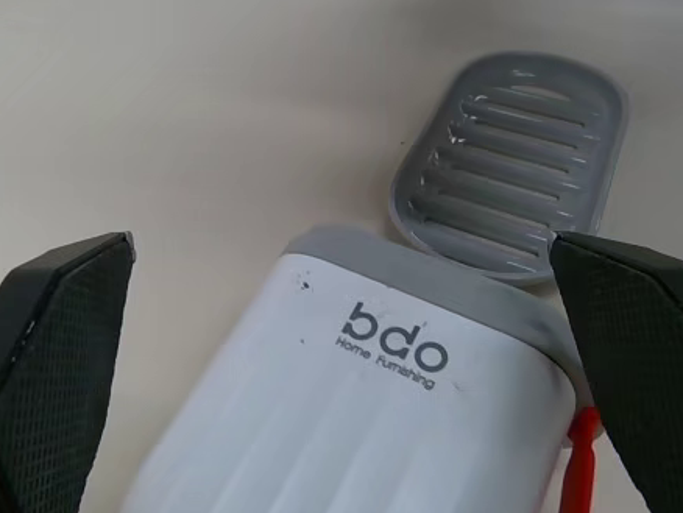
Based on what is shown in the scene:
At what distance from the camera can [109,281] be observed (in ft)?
0.304

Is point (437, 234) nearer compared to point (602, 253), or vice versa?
point (602, 253)

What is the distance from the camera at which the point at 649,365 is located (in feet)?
0.263

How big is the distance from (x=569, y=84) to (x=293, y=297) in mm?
136

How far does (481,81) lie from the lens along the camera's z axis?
0.694 ft

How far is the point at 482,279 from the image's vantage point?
4.85 inches

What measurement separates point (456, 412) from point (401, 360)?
0.042ft

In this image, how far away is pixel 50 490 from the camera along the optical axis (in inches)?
2.68

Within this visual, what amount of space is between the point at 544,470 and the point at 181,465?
2.34 inches

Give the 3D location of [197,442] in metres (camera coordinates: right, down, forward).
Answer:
(-0.025, 0.032, 0.106)

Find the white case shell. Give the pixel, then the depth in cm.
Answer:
(350,421), 10.6 cm

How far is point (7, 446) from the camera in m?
0.059

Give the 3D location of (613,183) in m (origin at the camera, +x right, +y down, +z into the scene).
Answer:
(0.077, -0.021, 0.181)

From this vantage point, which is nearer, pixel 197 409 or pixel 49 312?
pixel 49 312

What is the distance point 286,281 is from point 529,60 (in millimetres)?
140

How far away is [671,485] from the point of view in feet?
0.252

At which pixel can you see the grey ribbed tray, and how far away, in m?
(510, 167), 0.187 m

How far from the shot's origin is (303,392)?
0.360 ft
